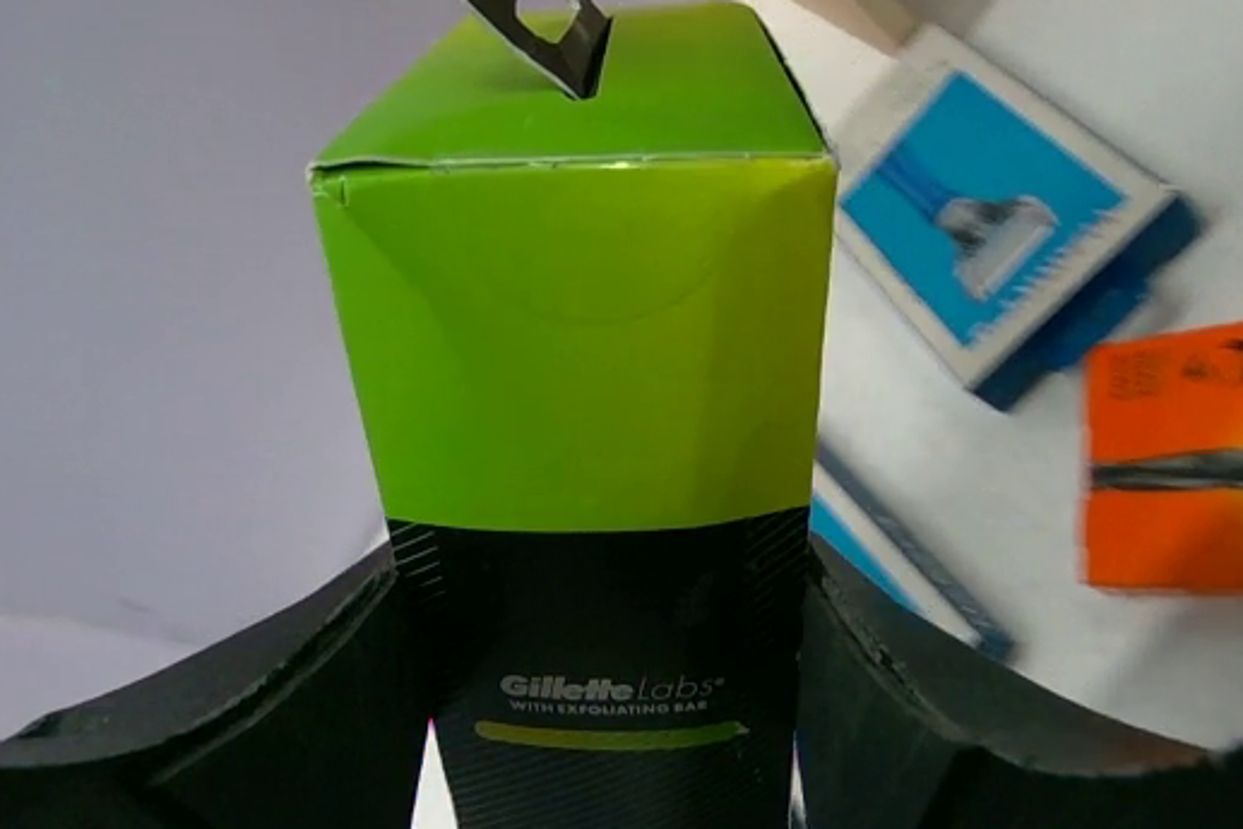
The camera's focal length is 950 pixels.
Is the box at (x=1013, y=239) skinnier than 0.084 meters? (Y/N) N
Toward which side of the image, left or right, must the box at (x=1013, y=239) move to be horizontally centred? left
